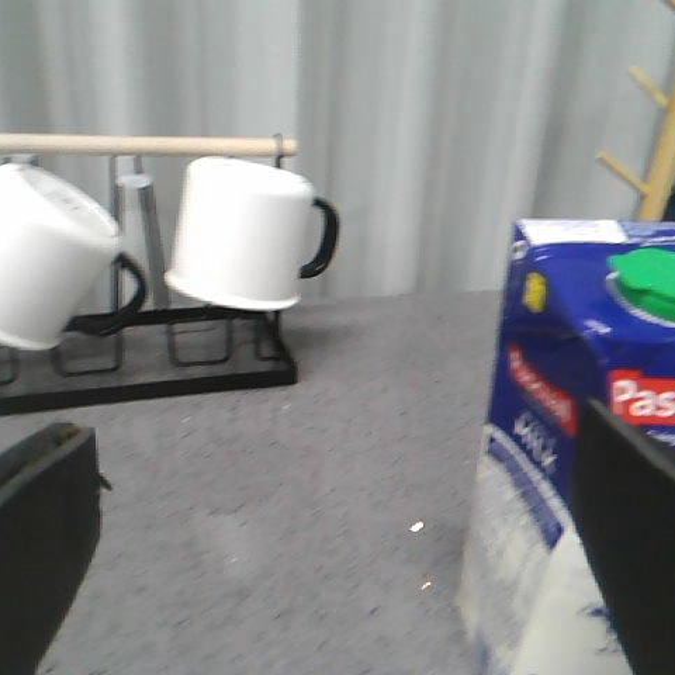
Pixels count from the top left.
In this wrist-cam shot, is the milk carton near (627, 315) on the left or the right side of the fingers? right
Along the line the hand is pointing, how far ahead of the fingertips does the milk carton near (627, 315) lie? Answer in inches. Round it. 4 inches
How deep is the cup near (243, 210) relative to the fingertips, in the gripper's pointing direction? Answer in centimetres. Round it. 33 centimetres
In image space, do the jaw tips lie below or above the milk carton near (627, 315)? below
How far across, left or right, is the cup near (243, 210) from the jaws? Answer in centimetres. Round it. 5 centimetres left
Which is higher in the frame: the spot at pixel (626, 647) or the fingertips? the fingertips
